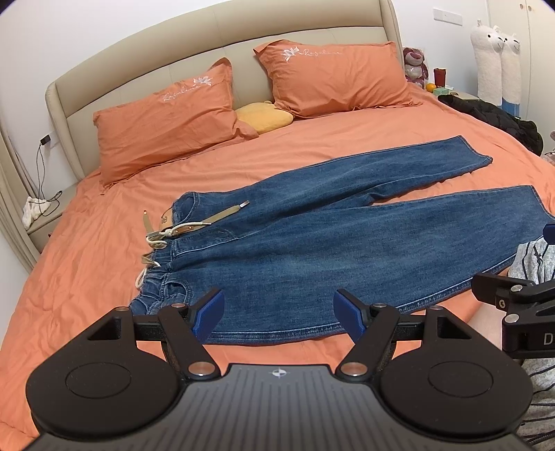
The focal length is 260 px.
Tell me by how much pixel (363, 90) is farther from the camera than the jeans at (312, 250). (Unit: m) A rough figure will do. Reply in plain English.
=> My estimate is 0.51 m.
How far into the scene is pixel (423, 91), counting from the camera in m? A rough figure will do. Reply in plain English.
=> About 1.09 m from the camera.
What distance is pixel (205, 16) from the camera at in m? A rough figure will do. Reply in plain English.
=> Estimated at 0.83 m.
depth of pixel (463, 83)
(Unit: m) A rough figure will do. Reply in plain English.
=> 1.33 m from the camera.
So how far away from us is pixel (311, 314) in this picture in m? A rough figure will do. Reply in plain English.
=> Around 0.35 m.
In terms of distance from the camera, does pixel (462, 79) exceed pixel (413, 173)? Return a boolean.
=> true
